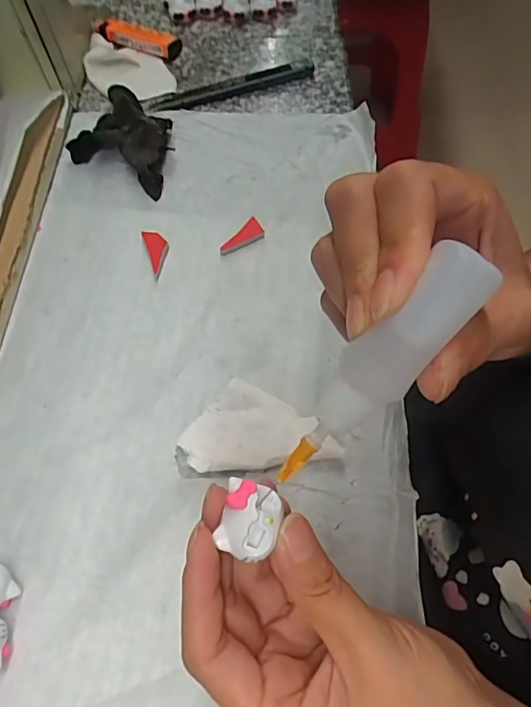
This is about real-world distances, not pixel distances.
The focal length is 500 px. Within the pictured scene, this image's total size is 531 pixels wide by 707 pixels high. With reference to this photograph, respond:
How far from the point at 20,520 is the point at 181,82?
0.373 meters

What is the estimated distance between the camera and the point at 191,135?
40.1 cm

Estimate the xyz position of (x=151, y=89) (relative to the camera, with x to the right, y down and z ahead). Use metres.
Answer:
(-0.101, -0.234, 0.441)

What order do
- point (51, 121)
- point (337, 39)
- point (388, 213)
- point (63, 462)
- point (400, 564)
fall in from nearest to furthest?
point (388, 213)
point (400, 564)
point (63, 462)
point (51, 121)
point (337, 39)

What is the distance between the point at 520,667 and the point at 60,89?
0.493m

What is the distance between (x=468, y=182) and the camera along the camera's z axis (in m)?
0.148

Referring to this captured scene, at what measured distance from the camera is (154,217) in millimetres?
359

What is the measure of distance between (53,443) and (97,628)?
0.099m

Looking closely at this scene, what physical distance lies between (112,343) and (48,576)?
0.134m

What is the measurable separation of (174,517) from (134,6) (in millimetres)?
507

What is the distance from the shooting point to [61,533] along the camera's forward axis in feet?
0.839

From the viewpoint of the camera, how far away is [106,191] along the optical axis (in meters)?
0.374

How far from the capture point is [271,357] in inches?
11.83

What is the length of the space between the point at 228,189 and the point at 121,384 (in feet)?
0.564

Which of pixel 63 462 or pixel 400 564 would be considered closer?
pixel 400 564

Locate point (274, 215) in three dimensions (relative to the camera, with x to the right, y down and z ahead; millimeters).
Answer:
(6, -98, 352)

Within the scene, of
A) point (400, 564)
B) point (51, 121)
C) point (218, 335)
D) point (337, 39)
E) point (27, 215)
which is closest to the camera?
point (400, 564)

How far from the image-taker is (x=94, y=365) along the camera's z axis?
0.992 ft

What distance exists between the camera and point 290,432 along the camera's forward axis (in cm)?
27.1

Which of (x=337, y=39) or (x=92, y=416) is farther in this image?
(x=337, y=39)

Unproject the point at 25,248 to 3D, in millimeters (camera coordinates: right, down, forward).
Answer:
(-162, -70, 335)

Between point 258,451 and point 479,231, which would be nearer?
point 479,231

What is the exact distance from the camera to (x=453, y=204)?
0.483ft
